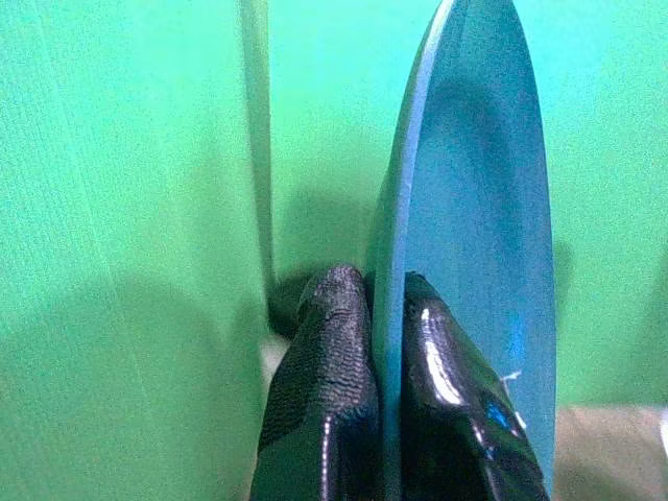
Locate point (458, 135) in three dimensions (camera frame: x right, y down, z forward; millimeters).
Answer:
(45, -42, 156)

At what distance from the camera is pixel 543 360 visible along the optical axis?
223 millimetres

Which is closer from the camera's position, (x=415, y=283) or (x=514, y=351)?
(x=415, y=283)

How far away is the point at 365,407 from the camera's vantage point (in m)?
0.061

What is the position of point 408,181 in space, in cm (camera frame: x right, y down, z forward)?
(1.2, -1.2, 7.3)

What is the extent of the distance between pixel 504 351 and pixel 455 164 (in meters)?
0.106

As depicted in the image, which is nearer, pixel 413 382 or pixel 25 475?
pixel 413 382

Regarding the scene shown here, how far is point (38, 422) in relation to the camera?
0.162 m

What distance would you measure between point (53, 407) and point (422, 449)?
6.65 inches

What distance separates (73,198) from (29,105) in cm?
3.8

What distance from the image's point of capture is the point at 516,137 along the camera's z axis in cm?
18.8

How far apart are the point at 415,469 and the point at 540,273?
18.9 centimetres

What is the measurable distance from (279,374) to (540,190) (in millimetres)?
187

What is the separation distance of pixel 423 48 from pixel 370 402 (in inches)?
2.61

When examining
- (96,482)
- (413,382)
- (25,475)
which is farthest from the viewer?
(96,482)

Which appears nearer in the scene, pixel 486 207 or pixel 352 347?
pixel 352 347

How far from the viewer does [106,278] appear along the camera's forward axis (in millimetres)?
198

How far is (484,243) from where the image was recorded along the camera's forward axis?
0.191 metres

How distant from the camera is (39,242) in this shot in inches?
6.39

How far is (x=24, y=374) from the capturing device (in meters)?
0.156

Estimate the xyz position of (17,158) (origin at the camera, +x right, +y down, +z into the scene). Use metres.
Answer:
(-0.115, -0.033, 0.153)

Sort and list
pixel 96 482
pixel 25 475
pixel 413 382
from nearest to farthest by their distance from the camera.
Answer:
pixel 413 382
pixel 25 475
pixel 96 482

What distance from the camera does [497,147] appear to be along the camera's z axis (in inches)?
7.15
